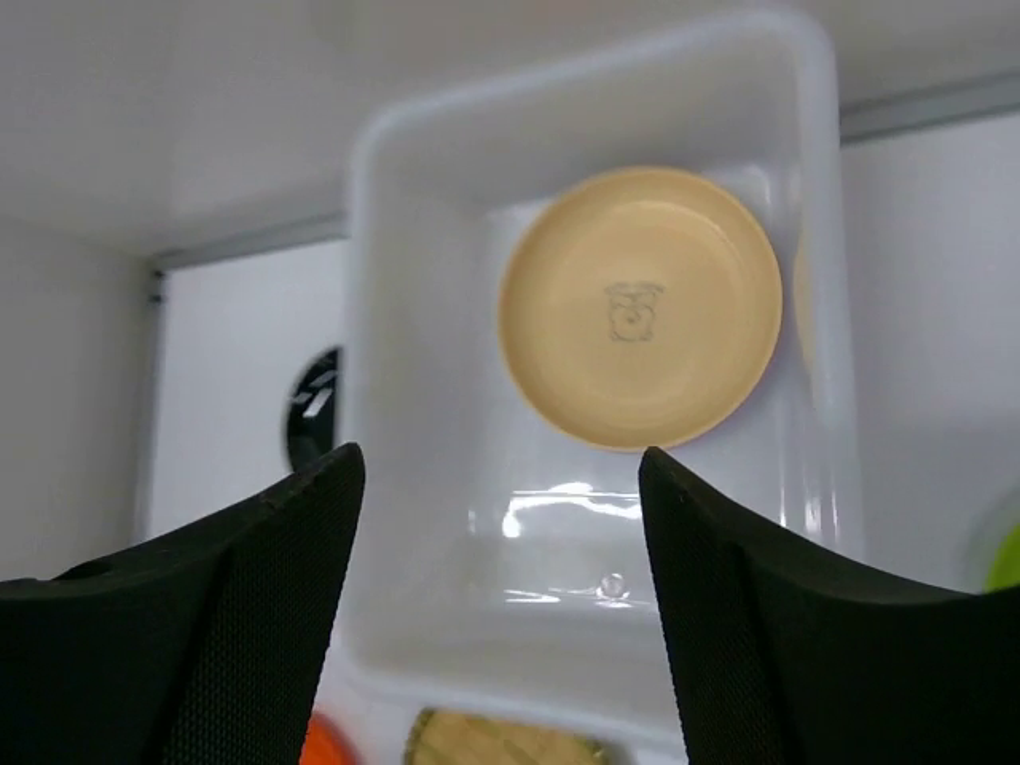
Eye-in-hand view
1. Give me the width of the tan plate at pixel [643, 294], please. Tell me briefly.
Around 19.8 cm, I'd say.
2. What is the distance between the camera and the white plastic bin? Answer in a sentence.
It's 48.6 cm away.
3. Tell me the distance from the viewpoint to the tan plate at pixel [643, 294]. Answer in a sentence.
It's roughly 45.6 cm from the lens.
